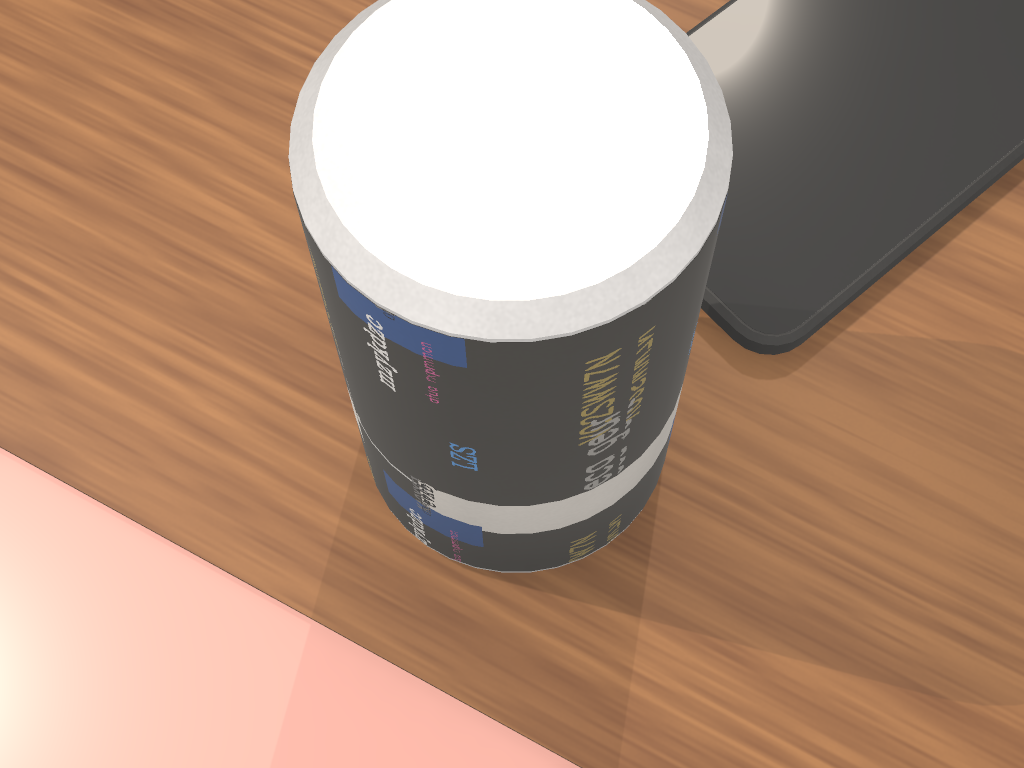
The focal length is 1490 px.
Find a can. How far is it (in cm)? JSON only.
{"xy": [512, 258], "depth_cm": 20.9}
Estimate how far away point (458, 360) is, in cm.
21.7
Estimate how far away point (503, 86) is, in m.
0.221
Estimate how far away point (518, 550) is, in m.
0.299
